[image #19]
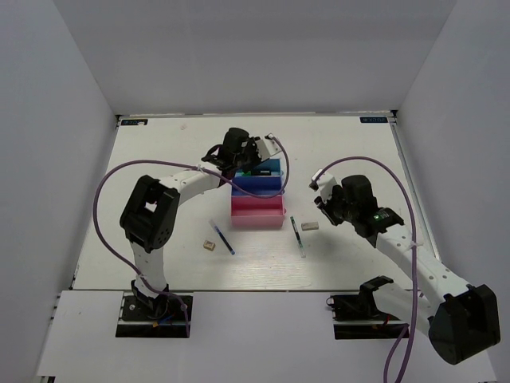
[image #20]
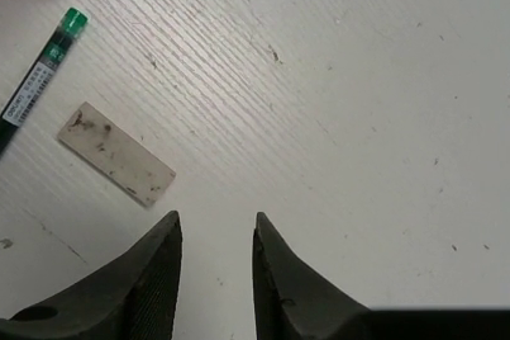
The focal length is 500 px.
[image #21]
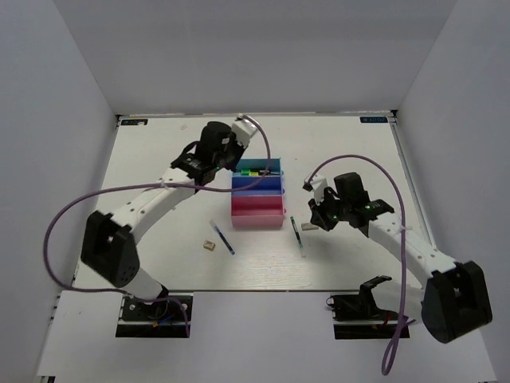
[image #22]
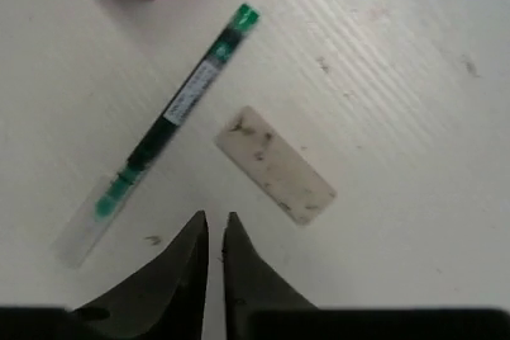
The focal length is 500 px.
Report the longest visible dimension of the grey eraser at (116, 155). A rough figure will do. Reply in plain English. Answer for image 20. Judging from the image, the grey eraser at (116, 155) is about 2 inches long.
